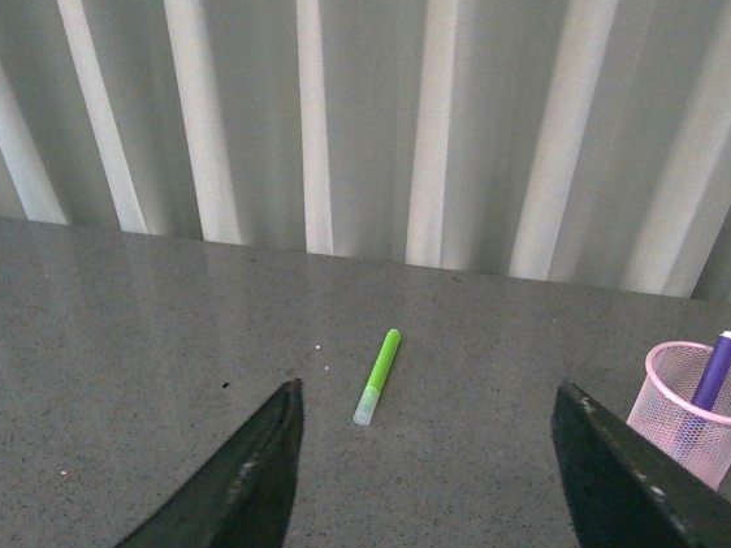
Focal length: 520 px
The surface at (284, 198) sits 29.4 inches from the camera.
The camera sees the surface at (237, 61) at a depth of 25.3 inches.
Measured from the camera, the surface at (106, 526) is 14.4 inches away.
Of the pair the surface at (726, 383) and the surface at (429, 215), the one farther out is the surface at (429, 215).
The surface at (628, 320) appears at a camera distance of 24.4 inches.
